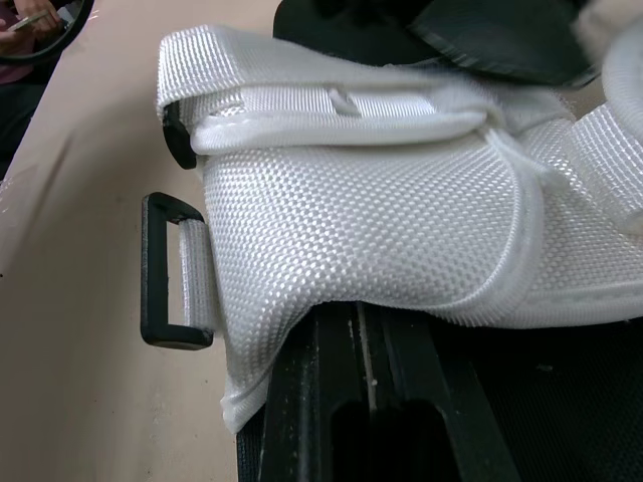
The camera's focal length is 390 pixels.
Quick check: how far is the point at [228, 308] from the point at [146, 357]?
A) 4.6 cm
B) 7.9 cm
B

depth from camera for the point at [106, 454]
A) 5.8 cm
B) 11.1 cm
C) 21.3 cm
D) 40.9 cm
B

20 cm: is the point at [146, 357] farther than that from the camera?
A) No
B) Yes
A

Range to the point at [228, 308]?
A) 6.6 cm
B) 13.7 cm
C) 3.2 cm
A

